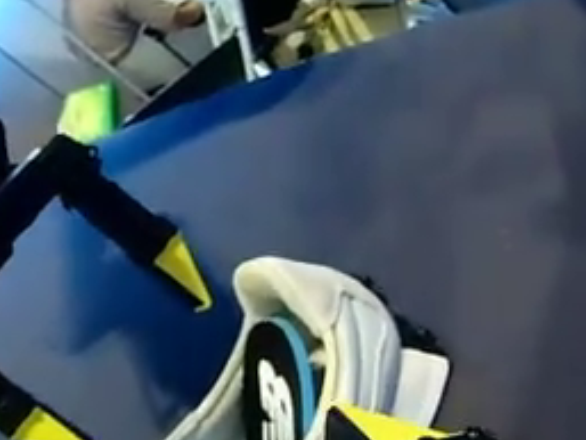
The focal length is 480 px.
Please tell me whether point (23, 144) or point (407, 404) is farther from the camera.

Point (23, 144).

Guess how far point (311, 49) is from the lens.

2.157 meters.

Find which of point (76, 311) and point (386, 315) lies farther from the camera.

Point (76, 311).

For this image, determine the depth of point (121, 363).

0.420 meters.

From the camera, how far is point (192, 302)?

0.235 meters.

